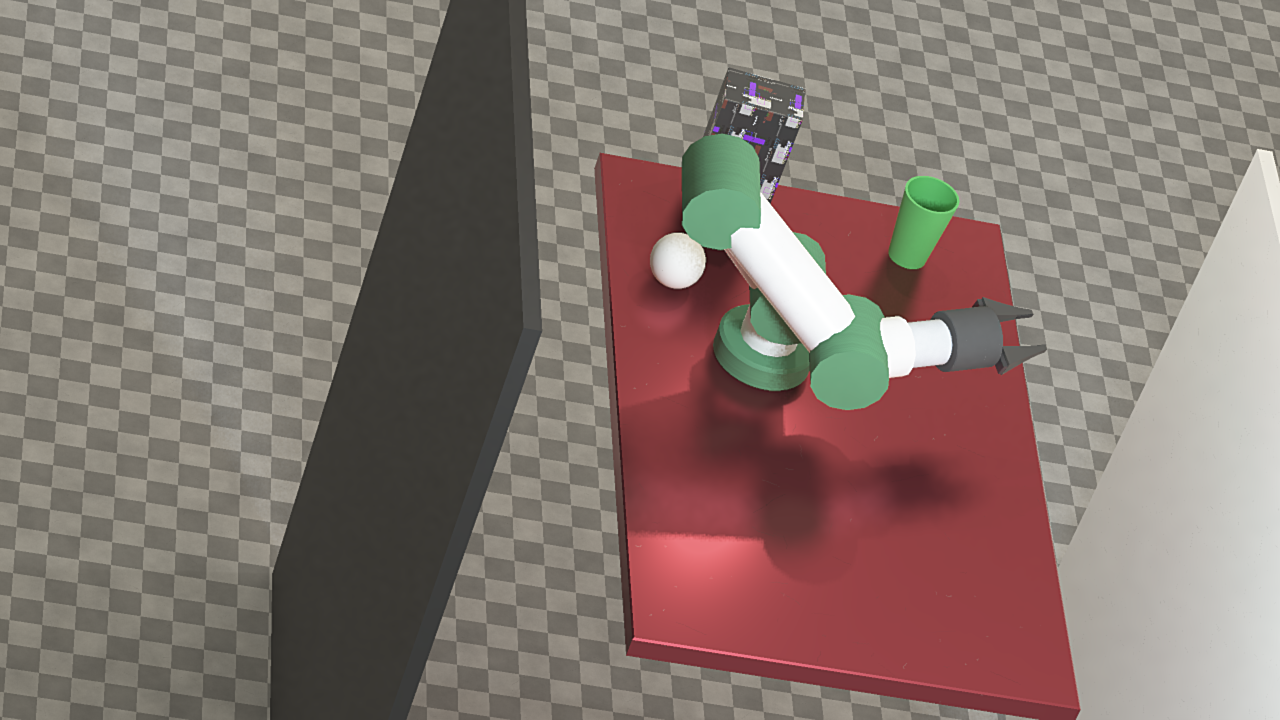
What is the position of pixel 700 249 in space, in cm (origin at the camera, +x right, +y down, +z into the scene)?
(7.2, -13.2, 532.7)

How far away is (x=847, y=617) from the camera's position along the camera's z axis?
16.451 ft

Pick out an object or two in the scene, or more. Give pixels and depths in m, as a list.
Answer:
- cup [921,220]: 5.444 m

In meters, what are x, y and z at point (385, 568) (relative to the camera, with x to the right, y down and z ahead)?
(-0.294, 0.240, 5.130)

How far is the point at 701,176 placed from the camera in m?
5.09

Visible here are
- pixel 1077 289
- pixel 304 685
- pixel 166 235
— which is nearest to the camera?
pixel 304 685

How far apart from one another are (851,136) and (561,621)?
1288 mm

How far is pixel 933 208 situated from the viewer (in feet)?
18.05

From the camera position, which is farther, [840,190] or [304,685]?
[840,190]

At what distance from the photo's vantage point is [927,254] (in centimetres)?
549.6

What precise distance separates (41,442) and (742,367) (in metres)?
1.24

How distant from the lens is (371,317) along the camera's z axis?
18.152ft

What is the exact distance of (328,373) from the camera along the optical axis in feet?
20.73

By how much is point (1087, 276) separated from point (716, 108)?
1.67 m

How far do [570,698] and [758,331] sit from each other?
937 millimetres

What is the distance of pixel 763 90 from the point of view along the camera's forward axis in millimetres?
5390

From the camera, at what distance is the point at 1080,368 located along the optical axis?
678.6 cm

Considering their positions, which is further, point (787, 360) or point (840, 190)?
point (840, 190)
